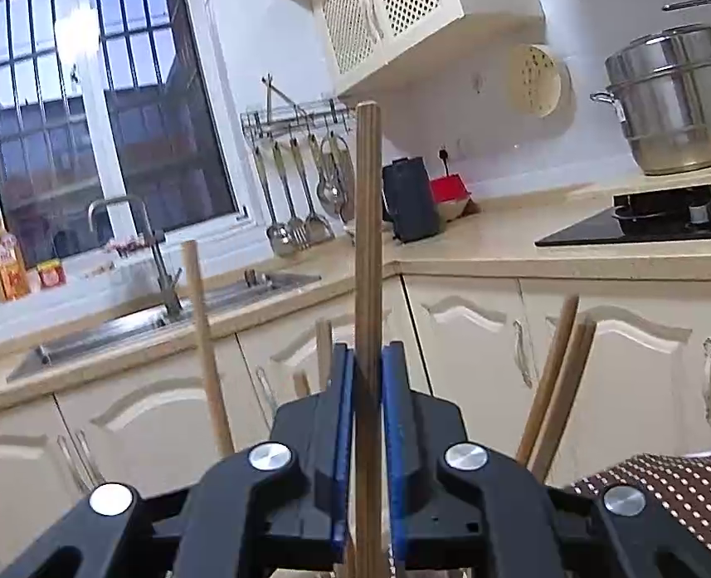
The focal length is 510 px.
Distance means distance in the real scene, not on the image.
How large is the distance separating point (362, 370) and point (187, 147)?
171.3cm

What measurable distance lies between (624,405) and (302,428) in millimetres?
823

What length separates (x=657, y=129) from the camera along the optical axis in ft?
2.458

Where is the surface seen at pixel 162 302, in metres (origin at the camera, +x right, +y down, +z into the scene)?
(-0.604, 0.053, 1.530)

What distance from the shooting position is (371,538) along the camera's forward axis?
0.117 m

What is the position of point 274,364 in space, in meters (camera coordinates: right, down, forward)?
(-0.181, 0.169, 1.130)

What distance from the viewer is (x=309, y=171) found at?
1744 millimetres

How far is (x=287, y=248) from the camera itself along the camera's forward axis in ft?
5.596

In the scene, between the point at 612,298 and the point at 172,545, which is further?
the point at 612,298

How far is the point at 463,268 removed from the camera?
1.033m

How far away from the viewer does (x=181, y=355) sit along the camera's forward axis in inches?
40.91

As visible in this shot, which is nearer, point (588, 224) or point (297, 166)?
point (588, 224)

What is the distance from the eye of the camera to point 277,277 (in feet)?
4.831

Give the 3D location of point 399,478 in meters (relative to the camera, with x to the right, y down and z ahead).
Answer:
(0.007, 0.031, 0.080)

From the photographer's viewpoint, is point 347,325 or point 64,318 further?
point 64,318

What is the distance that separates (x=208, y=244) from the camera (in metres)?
1.638

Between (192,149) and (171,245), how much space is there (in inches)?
13.61

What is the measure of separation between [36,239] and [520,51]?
1.636 meters

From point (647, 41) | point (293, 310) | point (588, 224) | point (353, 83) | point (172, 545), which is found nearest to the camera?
point (172, 545)

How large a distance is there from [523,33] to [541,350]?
37.92 inches

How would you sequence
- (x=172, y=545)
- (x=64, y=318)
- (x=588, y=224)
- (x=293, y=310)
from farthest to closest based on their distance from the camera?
(x=64, y=318) > (x=293, y=310) > (x=588, y=224) > (x=172, y=545)

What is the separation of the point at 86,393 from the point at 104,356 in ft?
0.291

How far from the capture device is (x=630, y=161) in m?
1.179
